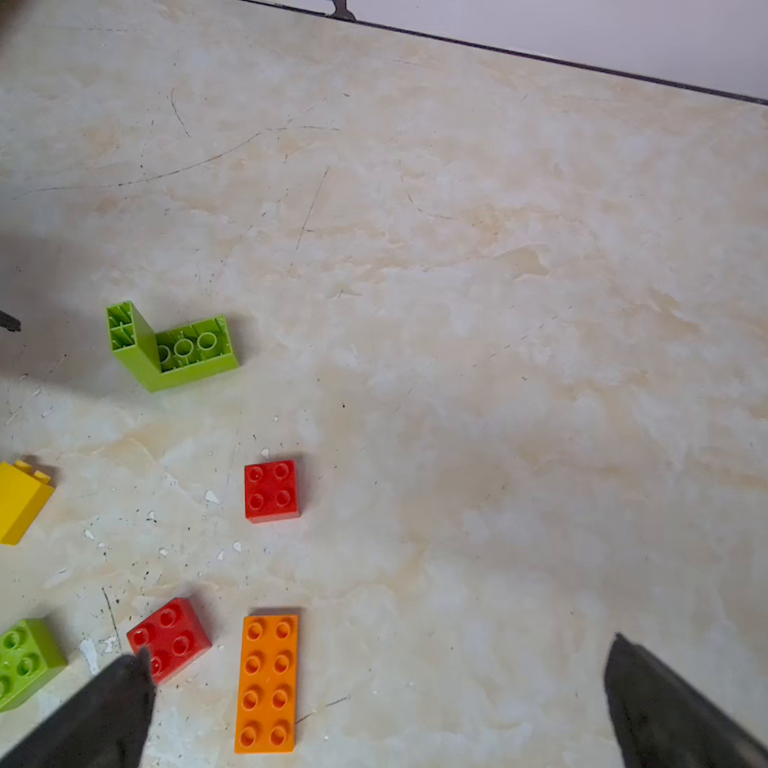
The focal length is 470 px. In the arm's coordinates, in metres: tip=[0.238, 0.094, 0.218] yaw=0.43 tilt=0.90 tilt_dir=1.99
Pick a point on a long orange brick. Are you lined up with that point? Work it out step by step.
Long orange brick: at (268, 680)
Spot straight below the gripper: (372, 654)
Offset right in the image ≈ -0.059 m
Offset up in the image ≈ -0.013 m
Image right, in the arm's axes = (cos(yaw), sin(yaw)) = (cos(0.43), sin(0.43)) = (0.909, 0.417)
Image up, in the arm's axes = (-sin(yaw), cos(yaw)) = (-0.417, 0.909)
Move = offset right × image right + offset up × image up = -0.059 × (0.909, 0.417) + (-0.013) × (-0.417, 0.909) = (-0.048, -0.036) m
Goal = tip + move = (0.238, 0.094) + (-0.048, -0.036) = (0.190, 0.058) m
Length of the move = √((-0.048)² + (-0.036)²) = 0.060 m
Lined up (within 0.02 m)? 0.060 ≥ 0.02, so no
